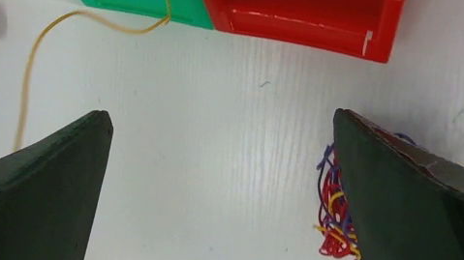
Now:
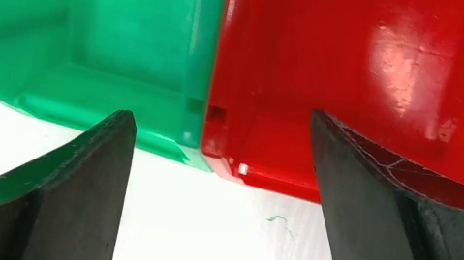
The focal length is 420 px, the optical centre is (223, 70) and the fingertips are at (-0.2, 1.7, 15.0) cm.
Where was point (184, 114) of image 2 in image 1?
out of view
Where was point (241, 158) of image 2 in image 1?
[231, 0]
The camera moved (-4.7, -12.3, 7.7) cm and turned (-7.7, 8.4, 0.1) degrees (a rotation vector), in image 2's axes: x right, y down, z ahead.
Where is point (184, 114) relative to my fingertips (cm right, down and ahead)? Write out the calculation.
Same point in image 1: out of view, so can't triangulate
Depth ≈ 16.1 cm
Right of the camera = (x - centre x) × depth / focal length = (184 - 223) × 16.1 / 420 = -1.5 cm
Down from the camera = (y - centre y) × depth / focal length = (114 - 70) × 16.1 / 420 = 1.7 cm
Offset = (right, down, depth) - fingertips = (-1.5, 1.7, 16.1) - (-0.2, 1.7, 15.0) = (-1.3, 0.0, 1.1) cm
Would the fingertips close on that exact spot? maybe
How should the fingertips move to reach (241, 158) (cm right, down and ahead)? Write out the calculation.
Same point in image 1: (231, 0)
Lens distortion: small
Without the rotation = (231, 0) rotated by (7.7, -8.4, -0.1) degrees = (168, -61)
Disparity in y = -61 - 158 = -219 px
Pixels from centre = -61 - 70 = -131 px
Depth = (focal length × move down - pixels from centre × move ahead) / disparity = (420 × (-12.3) - (-131) × 7.7) / (-219) = (-5166 - (-1008.7)) / (-219) = -4157.3 / (-219) = 19.0 cm
Right of the camera = (x - centre x) × depth / focal length = (241 - 223) × 19.0 / 420 = 0.8 cm
Down from the camera = (y - centre y) × depth / focal length = (158 - 70) × 19.0 / 420 = 4.0 cm
Offset = (right, down, depth) - fingertips = (0.8, 4.0, 19.0) - (-0.2, 1.7, 15.0) = (1.0, 2.3, 4.0) cm
Would the fingertips close on that exact spot? no
